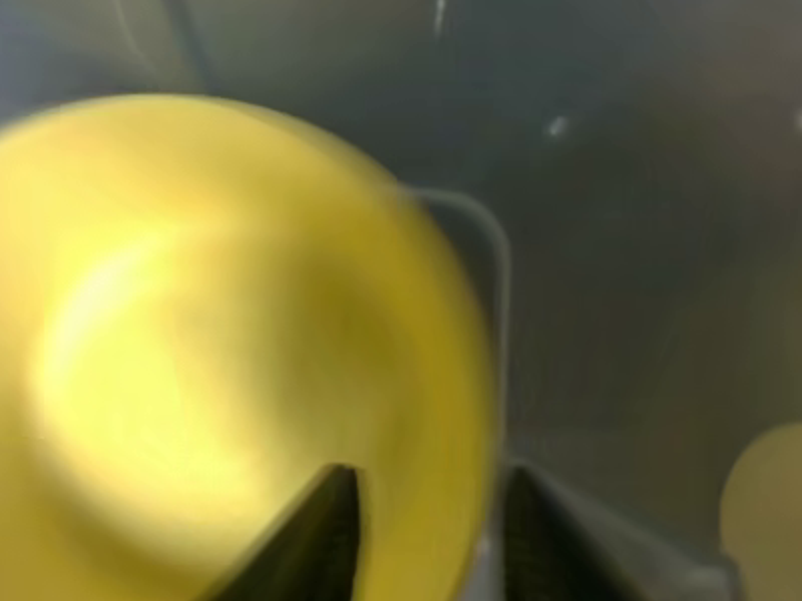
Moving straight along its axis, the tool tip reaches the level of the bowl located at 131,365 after 3.8 centimeters.
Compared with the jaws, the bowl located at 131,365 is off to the left.
